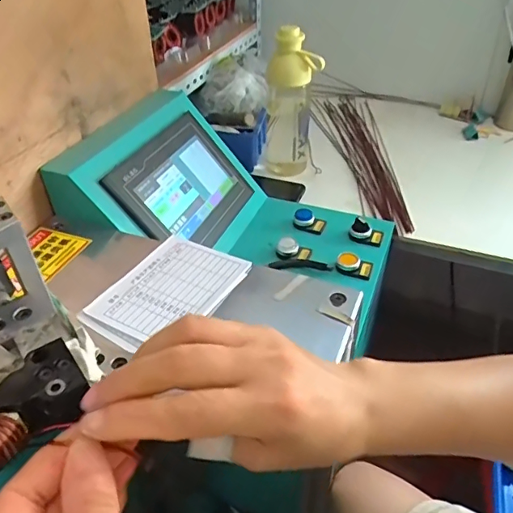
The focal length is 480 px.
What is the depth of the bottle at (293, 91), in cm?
77.6
